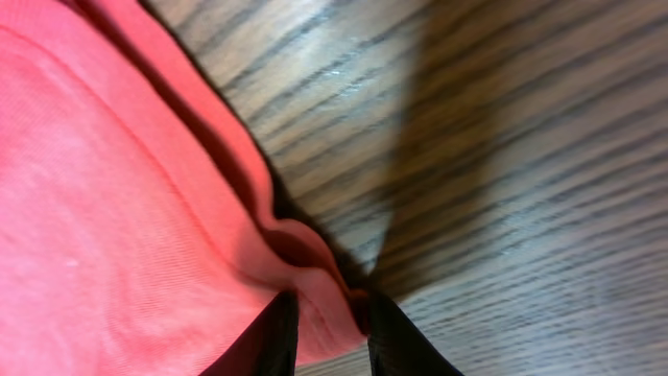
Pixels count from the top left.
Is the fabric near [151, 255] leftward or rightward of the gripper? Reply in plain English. With respect to the fingers, the fabric near [151, 255] is located on the left.
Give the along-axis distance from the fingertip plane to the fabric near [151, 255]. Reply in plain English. Counting only the direction the gripper points, the fabric near [151, 255] is ahead of the jaw tips by 14 mm.
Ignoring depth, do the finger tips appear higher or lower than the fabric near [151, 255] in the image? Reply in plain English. In the image, the finger tips appear lower than the fabric near [151, 255].
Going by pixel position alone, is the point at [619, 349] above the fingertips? No.
